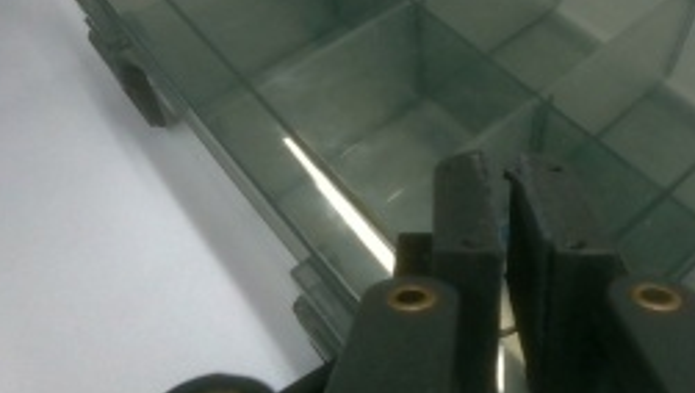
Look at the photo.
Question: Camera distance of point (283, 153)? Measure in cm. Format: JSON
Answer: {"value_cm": 13.3}

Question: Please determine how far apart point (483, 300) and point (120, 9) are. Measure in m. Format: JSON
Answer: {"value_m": 0.141}

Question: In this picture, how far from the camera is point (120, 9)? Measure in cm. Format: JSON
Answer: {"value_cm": 17.1}

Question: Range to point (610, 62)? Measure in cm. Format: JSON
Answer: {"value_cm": 14.2}

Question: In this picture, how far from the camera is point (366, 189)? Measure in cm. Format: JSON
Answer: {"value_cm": 17.8}

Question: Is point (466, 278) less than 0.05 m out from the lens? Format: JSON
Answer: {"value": false}

